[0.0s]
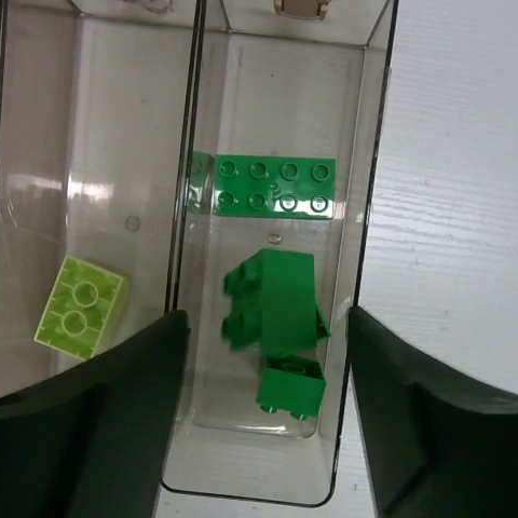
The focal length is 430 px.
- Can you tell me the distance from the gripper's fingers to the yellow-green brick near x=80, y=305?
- around 0.116 m
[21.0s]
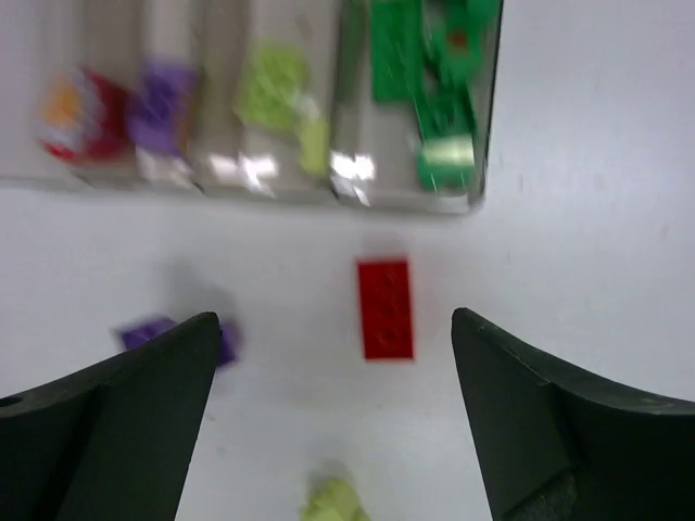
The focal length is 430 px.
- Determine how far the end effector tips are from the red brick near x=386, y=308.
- around 0.119 m
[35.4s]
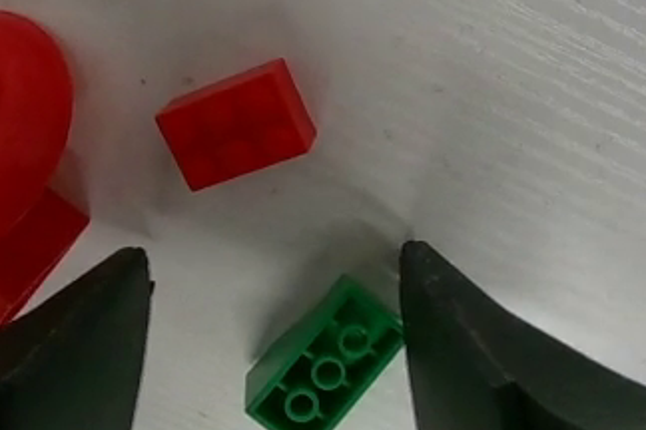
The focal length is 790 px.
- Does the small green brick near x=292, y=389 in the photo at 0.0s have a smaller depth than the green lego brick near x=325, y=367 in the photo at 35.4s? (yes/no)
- no
